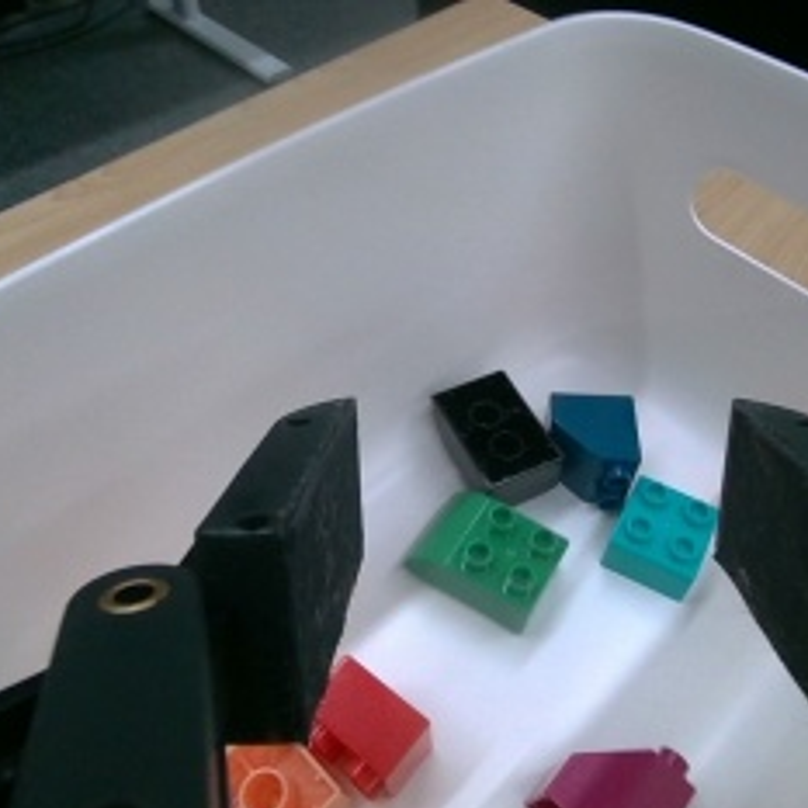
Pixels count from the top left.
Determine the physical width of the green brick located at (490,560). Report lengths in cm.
Around 4.3 cm

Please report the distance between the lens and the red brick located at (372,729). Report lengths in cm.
Around 20.5 cm

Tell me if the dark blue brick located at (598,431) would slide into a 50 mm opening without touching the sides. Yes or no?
Yes

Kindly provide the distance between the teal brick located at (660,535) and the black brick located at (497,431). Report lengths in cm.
Around 6.8 cm

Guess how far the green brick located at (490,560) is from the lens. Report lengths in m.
Around 0.249 m

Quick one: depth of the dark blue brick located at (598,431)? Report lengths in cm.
Around 27.1 cm

